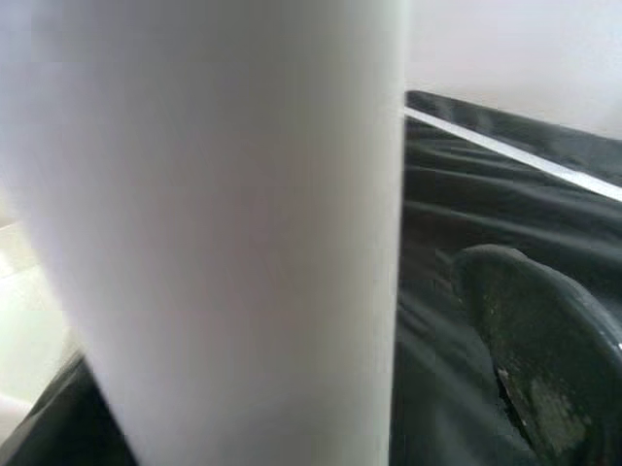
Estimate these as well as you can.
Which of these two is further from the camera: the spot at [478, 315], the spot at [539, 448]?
The spot at [478, 315].

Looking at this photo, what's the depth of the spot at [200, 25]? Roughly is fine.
48 millimetres.

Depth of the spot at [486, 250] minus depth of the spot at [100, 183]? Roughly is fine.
31 millimetres.

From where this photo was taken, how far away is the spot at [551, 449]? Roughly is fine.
63 millimetres.

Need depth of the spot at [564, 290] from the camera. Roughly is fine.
64 millimetres.

